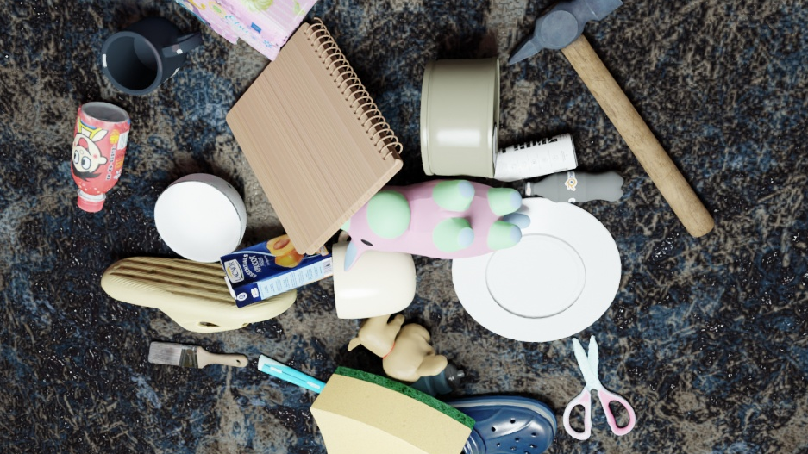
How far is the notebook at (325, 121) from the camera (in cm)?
87.8
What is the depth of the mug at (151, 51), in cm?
89.5
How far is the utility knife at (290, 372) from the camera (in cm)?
113.7
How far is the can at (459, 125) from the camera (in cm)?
85.2
